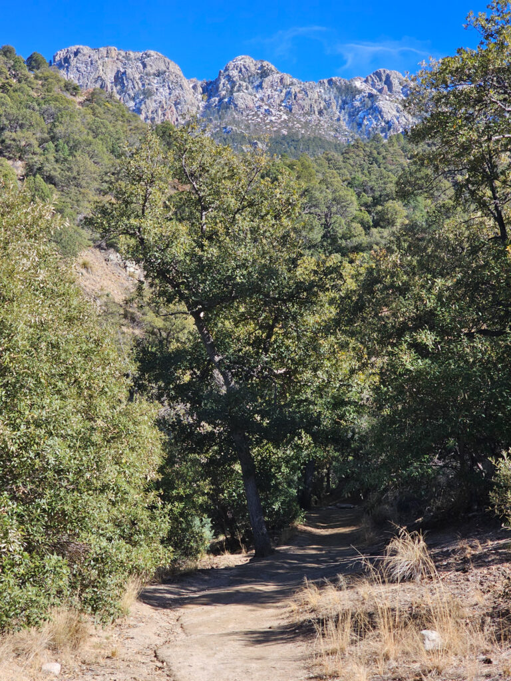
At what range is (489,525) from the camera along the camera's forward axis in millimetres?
9805

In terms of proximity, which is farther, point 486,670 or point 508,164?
point 508,164

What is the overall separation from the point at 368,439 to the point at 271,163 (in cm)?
976

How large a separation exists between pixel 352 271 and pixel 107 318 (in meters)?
12.7

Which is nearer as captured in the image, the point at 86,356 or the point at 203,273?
the point at 86,356

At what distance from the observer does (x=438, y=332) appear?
11.5m

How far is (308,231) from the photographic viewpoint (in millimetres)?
17312

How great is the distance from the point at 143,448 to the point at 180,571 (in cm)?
560

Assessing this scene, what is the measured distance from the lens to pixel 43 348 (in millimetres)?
7379

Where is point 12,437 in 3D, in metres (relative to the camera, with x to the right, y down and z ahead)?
(-2.98, 1.19, 6.36)

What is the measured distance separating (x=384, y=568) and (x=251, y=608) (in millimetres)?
2637

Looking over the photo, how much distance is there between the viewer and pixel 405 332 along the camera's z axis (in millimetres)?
12820

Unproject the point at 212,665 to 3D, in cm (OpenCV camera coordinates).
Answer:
(-56, 426, 680)

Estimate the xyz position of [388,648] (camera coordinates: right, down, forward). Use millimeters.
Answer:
(1430, 3306, 5562)

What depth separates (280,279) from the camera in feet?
47.1

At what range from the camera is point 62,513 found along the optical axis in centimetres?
702

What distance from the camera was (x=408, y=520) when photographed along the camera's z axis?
14.8 meters

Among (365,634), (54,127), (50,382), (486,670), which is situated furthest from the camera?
(54,127)

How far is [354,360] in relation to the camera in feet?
57.1

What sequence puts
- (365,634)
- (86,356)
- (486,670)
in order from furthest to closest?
(86,356)
(365,634)
(486,670)

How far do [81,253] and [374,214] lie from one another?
39312mm

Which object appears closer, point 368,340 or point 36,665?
point 36,665

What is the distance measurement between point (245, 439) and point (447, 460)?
556 cm
